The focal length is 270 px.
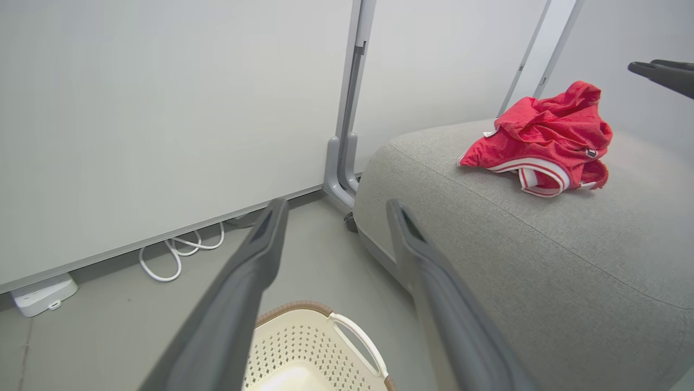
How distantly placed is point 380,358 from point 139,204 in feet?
1.781

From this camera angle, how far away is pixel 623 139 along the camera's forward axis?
30.54 inches

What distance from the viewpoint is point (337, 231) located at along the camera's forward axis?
80.6cm

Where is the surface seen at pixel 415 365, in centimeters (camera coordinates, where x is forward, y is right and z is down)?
(50.8, 13.4, 34.6)

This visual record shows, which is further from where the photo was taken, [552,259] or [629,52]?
[629,52]

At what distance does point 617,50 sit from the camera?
1014mm

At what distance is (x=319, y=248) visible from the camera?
737mm

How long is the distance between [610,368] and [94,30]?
833 mm

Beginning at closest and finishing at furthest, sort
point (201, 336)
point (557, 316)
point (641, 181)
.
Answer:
point (201, 336)
point (557, 316)
point (641, 181)

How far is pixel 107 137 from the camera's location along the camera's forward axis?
17.50 inches

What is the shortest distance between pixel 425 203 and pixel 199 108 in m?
0.476

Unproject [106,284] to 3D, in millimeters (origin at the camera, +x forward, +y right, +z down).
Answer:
(557, -527, 212)

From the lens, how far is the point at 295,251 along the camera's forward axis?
716 mm

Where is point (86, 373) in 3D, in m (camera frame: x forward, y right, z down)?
(0.416, -0.443, 0.317)

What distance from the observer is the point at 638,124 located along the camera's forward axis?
1.012 m

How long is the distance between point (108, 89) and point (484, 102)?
1.387 metres

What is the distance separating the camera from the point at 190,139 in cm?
53.7

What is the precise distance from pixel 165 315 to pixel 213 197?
0.868 ft

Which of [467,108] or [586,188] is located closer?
[586,188]

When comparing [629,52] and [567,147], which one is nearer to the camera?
[567,147]

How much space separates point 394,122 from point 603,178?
0.633 metres

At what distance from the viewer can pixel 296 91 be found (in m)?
0.640

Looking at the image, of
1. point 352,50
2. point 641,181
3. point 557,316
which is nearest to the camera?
point 557,316
